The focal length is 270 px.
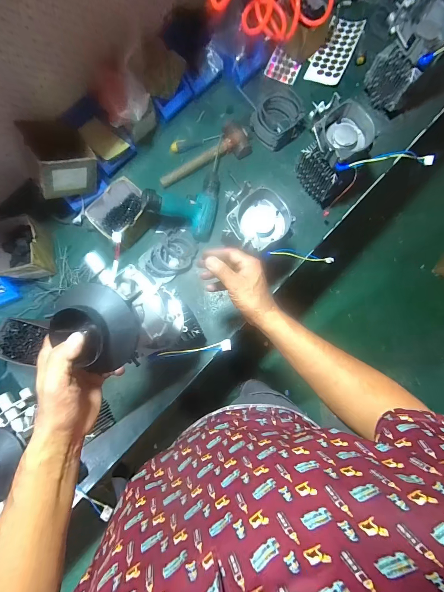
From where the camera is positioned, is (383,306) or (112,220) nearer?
(112,220)

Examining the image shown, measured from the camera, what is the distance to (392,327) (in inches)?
55.64

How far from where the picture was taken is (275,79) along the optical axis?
2.716 ft

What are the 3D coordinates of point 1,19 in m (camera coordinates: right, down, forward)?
(-0.433, -0.544, 0.537)

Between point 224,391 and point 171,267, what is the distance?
0.986m

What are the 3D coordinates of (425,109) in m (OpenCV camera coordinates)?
(0.595, -0.546, 0.801)

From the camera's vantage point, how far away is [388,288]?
145.2 cm

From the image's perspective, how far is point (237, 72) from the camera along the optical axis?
79.8 cm

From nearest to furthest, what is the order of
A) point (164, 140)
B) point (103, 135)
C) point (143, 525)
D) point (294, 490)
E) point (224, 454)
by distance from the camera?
point (294, 490)
point (143, 525)
point (224, 454)
point (103, 135)
point (164, 140)

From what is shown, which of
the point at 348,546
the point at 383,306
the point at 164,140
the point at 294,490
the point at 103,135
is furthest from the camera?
the point at 383,306

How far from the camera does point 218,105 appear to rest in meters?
0.826

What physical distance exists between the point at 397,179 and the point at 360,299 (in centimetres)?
63.2

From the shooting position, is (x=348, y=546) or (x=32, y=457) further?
(x=32, y=457)

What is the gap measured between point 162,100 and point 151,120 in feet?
0.202

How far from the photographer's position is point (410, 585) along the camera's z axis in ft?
0.464

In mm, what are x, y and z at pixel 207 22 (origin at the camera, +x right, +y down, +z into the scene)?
(-40, -764, 763)

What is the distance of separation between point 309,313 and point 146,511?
134.2cm

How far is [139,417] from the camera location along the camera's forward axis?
2.367 feet

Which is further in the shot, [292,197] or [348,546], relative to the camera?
[292,197]

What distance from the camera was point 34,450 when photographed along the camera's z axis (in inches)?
11.29

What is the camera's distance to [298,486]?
0.707 feet

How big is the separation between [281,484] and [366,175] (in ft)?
2.600

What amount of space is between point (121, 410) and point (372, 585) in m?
0.686
